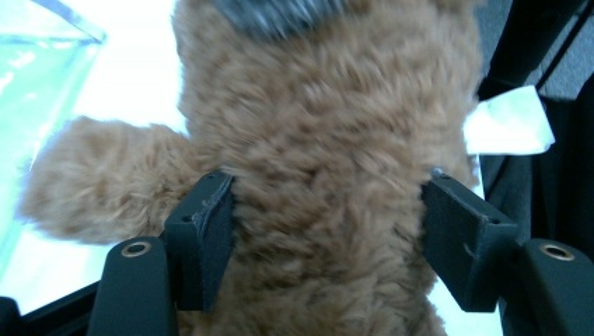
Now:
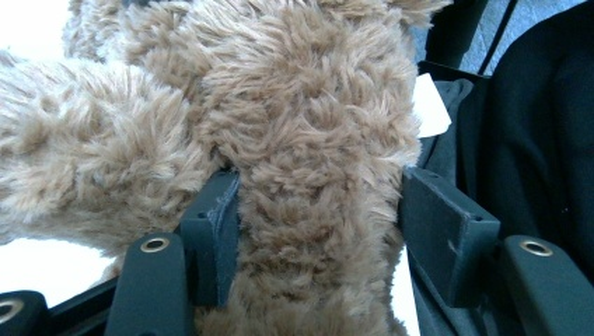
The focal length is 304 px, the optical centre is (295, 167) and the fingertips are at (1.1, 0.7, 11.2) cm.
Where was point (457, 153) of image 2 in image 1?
[533, 178]
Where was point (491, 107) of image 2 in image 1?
[578, 131]
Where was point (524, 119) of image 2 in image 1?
out of view
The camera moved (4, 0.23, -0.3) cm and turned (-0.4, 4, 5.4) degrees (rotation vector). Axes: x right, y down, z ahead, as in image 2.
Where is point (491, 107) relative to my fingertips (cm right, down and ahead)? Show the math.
In image 1: (578, 131)
Lens distortion: small
With the camera's turn undone = (578, 131) rotated by (0.4, -4, -5.4) degrees = (537, 107)
Shift in x = 537 - 491 = 46 px
Pixels from centre = 537 - 295 = 242 px
Depth = (focal length · move right - pixels from centre · move ahead) / shift = (304 · 4 - 242 · (-0.3)) / 46 = (1216 - (-72.6)) / 46 = 1288.6 / 46 = 28.0 cm
Right of the camera ≈ 18.2 cm
Down from the camera ≈ -5.6 cm
Offset = (right, down, depth) - fingertips = (18.2, -5.6, 28.0) - (1.1, 0.7, 11.2) = (17.1, -6.3, 16.8) cm
Between the fingers? no
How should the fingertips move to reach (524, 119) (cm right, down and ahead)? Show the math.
In image 1: out of view, so can't triangulate
Depth ≈ 24.2 cm
Right of the camera ≈ 18.4 cm
Down from the camera ≈ -3.8 cm
Offset = (right, down, depth) - fingertips = (18.4, -3.8, 24.2) - (1.1, 0.7, 11.2) = (17.3, -4.5, 13.0) cm
Between the fingers? no
